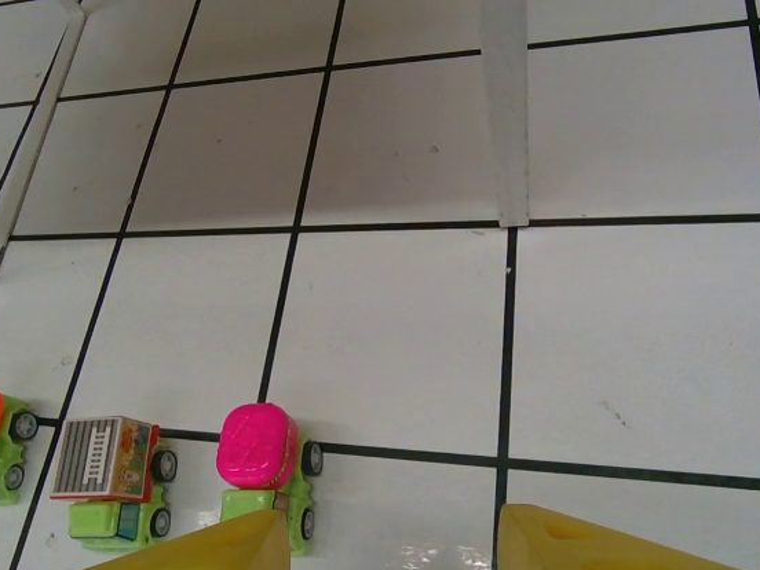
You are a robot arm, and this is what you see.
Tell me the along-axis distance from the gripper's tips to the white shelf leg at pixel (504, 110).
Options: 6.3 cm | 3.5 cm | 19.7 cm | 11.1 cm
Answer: 11.1 cm
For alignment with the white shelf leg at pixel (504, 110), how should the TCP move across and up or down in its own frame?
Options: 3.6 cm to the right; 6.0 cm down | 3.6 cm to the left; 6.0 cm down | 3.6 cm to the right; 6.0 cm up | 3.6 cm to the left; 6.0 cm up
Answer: 3.6 cm to the right; 6.0 cm up
